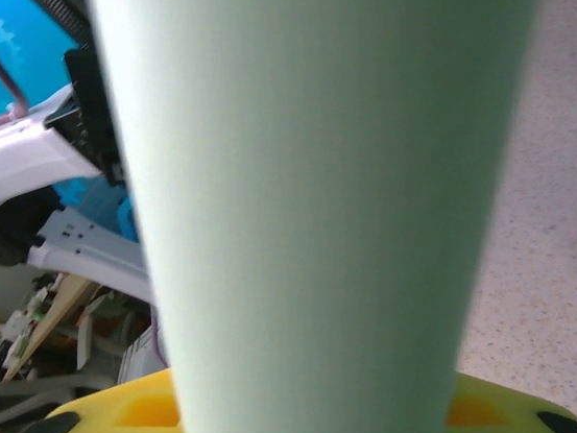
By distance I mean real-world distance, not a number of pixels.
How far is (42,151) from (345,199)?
32.2cm

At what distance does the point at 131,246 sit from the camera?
48.4 centimetres

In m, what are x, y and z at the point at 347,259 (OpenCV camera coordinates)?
(0.007, 0.005, 0.050)

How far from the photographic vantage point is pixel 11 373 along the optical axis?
212.5 cm

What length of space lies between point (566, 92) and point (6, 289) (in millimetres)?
2851

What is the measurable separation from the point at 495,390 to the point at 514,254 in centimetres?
37.1

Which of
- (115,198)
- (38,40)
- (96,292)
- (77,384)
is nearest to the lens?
(38,40)

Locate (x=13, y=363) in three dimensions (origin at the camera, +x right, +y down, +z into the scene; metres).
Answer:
(-1.438, 0.769, 2.145)

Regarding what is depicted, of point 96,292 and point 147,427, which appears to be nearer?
point 147,427

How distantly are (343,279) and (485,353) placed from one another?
37.3 centimetres

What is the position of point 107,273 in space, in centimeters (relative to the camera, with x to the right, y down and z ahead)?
(-20.2, 6.4, 46.0)

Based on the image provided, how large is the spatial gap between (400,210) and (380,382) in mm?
25

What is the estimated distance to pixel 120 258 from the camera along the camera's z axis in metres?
0.462

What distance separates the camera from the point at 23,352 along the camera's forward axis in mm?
2162

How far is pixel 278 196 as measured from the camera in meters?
0.050

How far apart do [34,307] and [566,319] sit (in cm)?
252.5

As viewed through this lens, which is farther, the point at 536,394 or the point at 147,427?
the point at 536,394

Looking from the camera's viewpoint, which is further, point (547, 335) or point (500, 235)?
point (500, 235)

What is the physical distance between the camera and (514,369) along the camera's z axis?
33.5cm

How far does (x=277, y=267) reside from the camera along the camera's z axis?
52 millimetres

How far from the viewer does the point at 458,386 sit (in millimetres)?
70

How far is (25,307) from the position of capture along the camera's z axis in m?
2.425

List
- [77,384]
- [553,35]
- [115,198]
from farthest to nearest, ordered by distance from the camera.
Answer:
1. [77,384]
2. [115,198]
3. [553,35]
